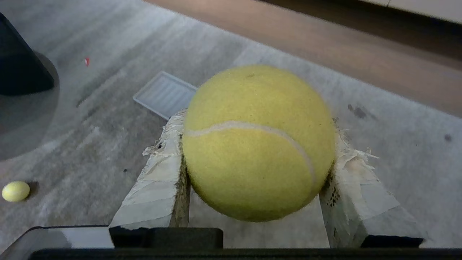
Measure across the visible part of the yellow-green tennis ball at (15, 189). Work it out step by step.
Physical span: about 6.4 cm
Opposite edges: (15, 181), (15, 201)
Apparent span = 201 - 181 = 20 px
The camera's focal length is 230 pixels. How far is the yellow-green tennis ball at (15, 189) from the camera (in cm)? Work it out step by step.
Distance = focal length * physical span / apparent span = 230 * 6.4 / 20 = 73.6 cm
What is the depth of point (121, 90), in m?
1.006
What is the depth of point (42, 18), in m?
1.361
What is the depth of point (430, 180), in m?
0.718
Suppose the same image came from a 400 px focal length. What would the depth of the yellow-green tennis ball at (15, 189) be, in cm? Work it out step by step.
Distance = focal length * physical span / apparent span = 400 * 6.4 / 20 = 128.0 cm
